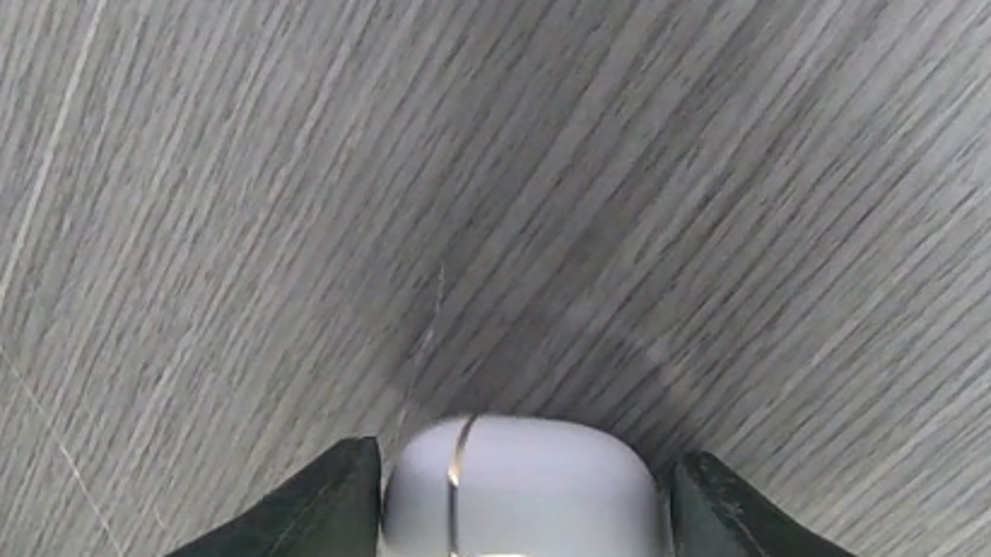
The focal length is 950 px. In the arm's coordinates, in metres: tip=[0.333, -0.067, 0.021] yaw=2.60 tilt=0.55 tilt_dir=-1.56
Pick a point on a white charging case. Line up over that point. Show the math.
White charging case: at (526, 526)
Where the gripper would land: (521, 472)
Offset right in the picture ≈ 0.006 m
Offset up in the picture ≈ 0.000 m
Picture right, in the arm's axes = (cos(yaw), sin(yaw)) = (cos(2.60), sin(2.60)) = (-0.857, 0.516)
Picture up, in the arm's axes = (-sin(yaw), cos(yaw)) = (-0.516, -0.857)
Move = offset right × picture right + offset up × picture up = 0.006 × (-0.857, 0.516) + 0.000 × (-0.516, -0.857) = (-0.005, 0.003) m
New position = tip + move = (0.333, -0.067) + (-0.005, 0.003) = (0.328, -0.064) m
Distance to move = √((-0.005)² + 0.003²) = 0.006 m
Lined up already (within 0.02 m)? 0.006 < 0.02, so yes
